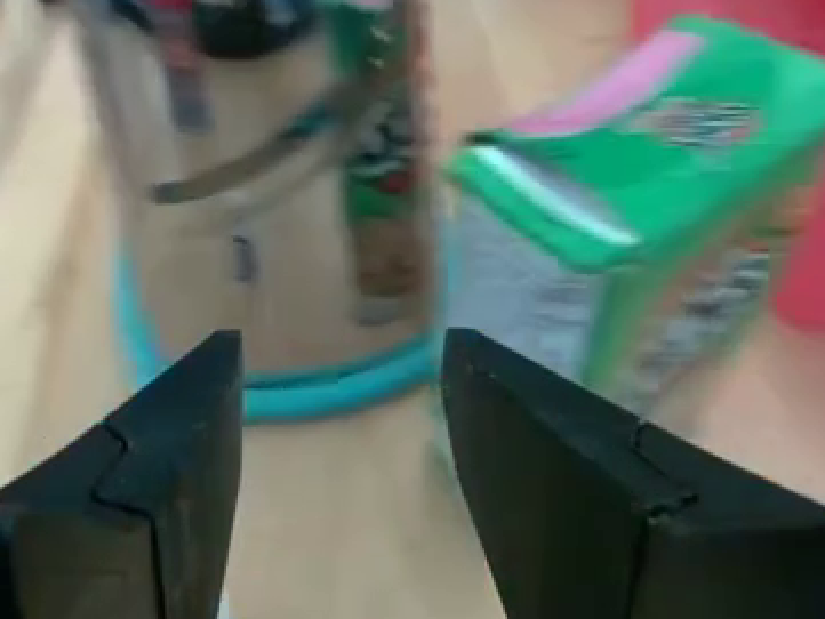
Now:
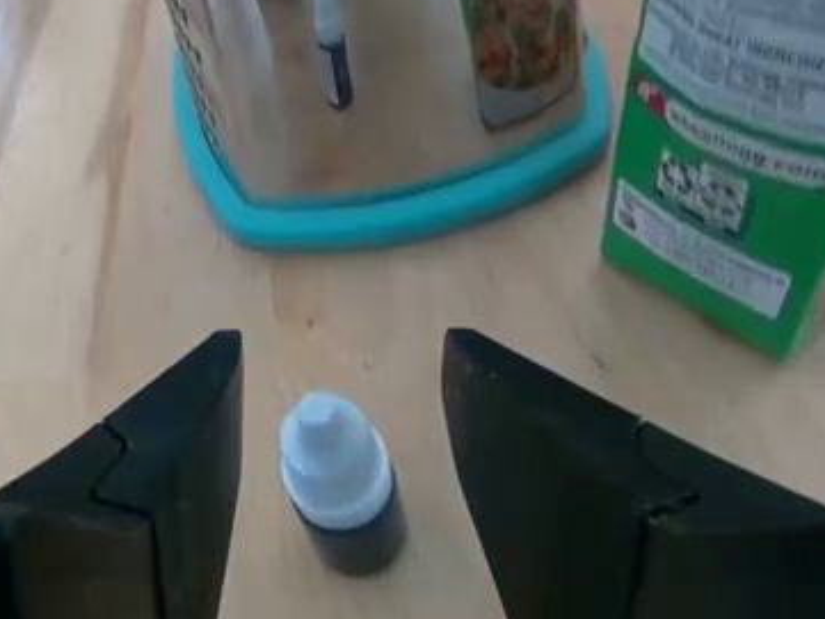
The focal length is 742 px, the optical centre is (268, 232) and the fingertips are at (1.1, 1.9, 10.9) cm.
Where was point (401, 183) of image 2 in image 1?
[285, 367]
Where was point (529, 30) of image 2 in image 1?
[396, 256]
